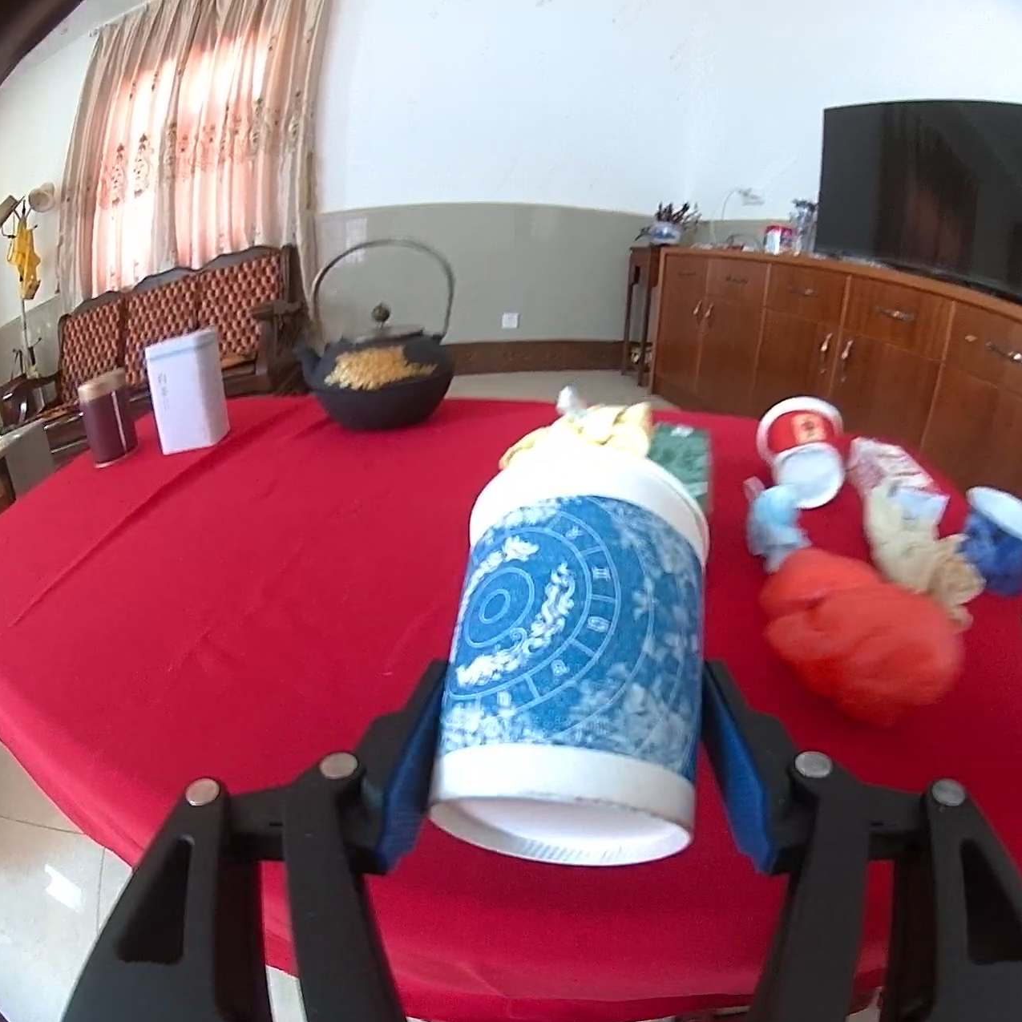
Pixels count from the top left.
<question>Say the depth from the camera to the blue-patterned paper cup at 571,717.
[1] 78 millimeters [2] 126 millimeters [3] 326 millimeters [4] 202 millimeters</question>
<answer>1</answer>
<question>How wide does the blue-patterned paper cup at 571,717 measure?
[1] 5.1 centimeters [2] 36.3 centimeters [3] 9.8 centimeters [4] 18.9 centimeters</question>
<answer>1</answer>
